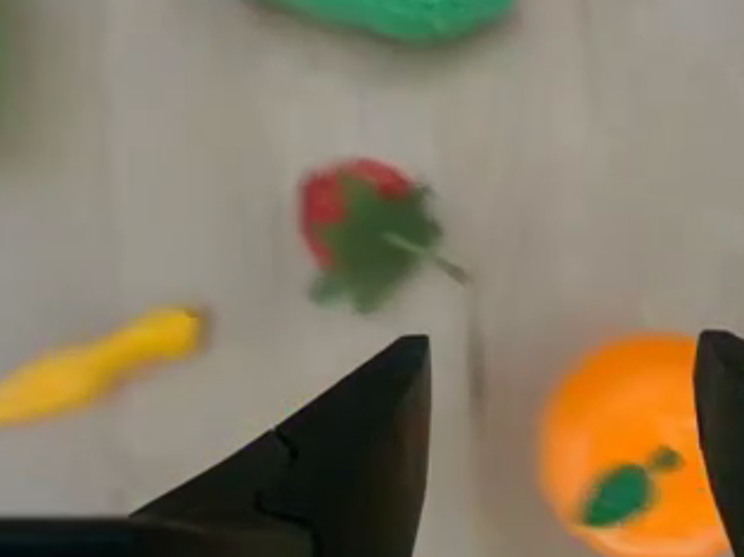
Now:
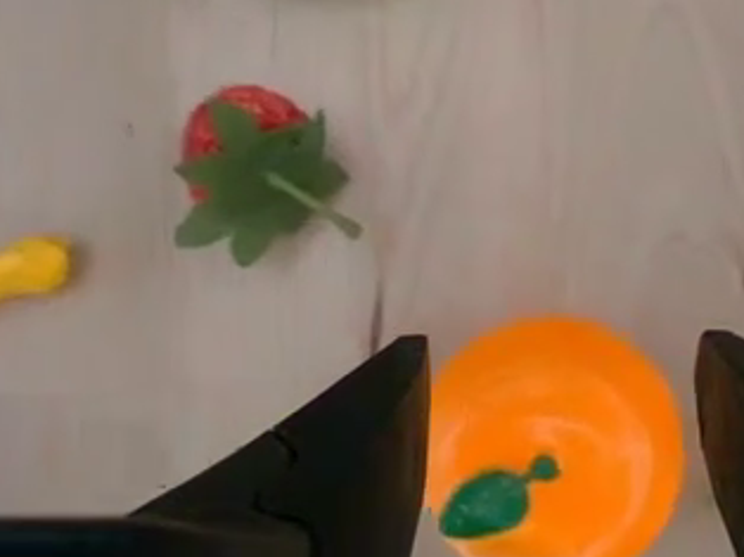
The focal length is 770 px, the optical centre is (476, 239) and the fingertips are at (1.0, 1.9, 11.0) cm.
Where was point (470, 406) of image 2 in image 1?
[595, 412]
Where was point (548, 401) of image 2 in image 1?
[661, 404]
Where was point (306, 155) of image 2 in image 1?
[416, 213]
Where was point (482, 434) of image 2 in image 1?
[608, 436]
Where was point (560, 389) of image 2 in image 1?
[670, 393]
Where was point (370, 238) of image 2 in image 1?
[471, 281]
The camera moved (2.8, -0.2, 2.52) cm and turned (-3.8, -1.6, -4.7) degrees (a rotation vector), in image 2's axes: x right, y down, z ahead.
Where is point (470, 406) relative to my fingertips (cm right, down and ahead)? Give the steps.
Same point in image 1: (595, 412)
Lens distortion: small
Corrected for the turn = (595, 412) rotated by (3.8, 1.6, 4.7) degrees = (603, 370)
Disparity in x = 603 − 470 = 133 px
Pixels from centre = 603 − 476 = 127 px
Depth = (focal length × move right − pixels from centre × move ahead) / disparity = (770 × 2.8 − 127 × 2.52) / 133 = (2156 − 320.04) / 133 = 1835.96 / 133 = 13.8 cm
Right of the camera = (x − centre x) × depth / focal length = (470 − 476) × 13.8 / 770 = -0.1 cm
Down from the camera = (y − centre y) × depth / focal length = (406 − 239) × 13.8 / 770 = 3.0 cm
Offset = (right, down, depth) − fingertips = (-0.1, 3.0, 13.8) − (1.0, 1.9, 11.0) = (-1.1, 1.1, 2.8) cm
Between the fingers? no
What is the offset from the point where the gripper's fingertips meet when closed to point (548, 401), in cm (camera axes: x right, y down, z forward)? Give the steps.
Same point in image 1: (661, 404)
Lens distortion: small
Corrected for the turn = (661, 404) rotated by (3.8, 1.6, 4.7) degrees = (669, 368)
Disparity in x = 669 − 548 = 121 px
Pixels from centre = 669 − 476 = 193 px
Depth = (focal length × move right − pixels from centre × move ahead) / disparity = (770 × 2.8 − 193 × 2.52) / 121 = (2156 − 486.36) / 121 = 1669.64 / 121 = 13.8 cm
Right of the camera = (x − centre x) × depth / focal length = (548 − 476) × 13.8 / 770 = 1.3 cm
Down from the camera = (y − centre y) × depth / focal length = (401 − 239) × 13.8 / 770 = 2.9 cm
Offset = (right, down, depth) − fingertips = (1.3, 2.9, 13.8) − (1.0, 1.9, 11.0) = (0.3, 1.0, 2.8) cm
Between the fingers? no
